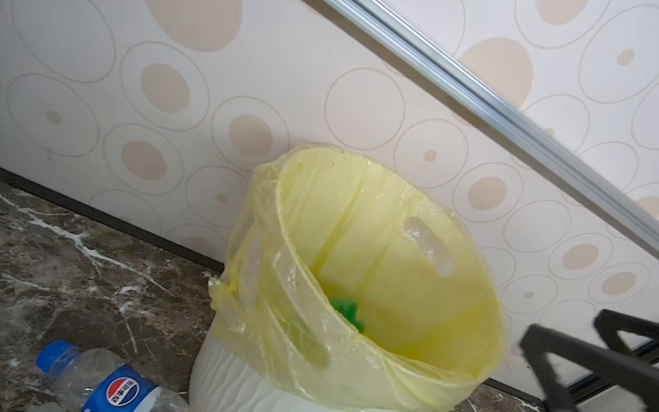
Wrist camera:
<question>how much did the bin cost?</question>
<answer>i can't tell the bin's price from a photo.</answer>
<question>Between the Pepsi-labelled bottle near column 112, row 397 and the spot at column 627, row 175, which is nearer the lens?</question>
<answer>The Pepsi-labelled bottle near column 112, row 397.</answer>
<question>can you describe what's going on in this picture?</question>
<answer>a white bin lined with a yellow plastic bag stands on a dark marbled surface, with something green inside it. a clear plastic bottle with a blue cap is at the lower left, and the wall behind has a pattern of circles and ovals. a metal strip runs across the upper right, and dark gripper parts show at the lower right.</answer>
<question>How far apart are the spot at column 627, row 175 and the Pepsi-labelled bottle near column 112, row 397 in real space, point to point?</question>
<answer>27.3 in.</answer>
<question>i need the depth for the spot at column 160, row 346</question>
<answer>18.5 in.</answer>
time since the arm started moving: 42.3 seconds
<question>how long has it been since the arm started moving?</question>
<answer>42.3 seconds</answer>
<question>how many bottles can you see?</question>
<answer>there's one bottle in view.</answer>
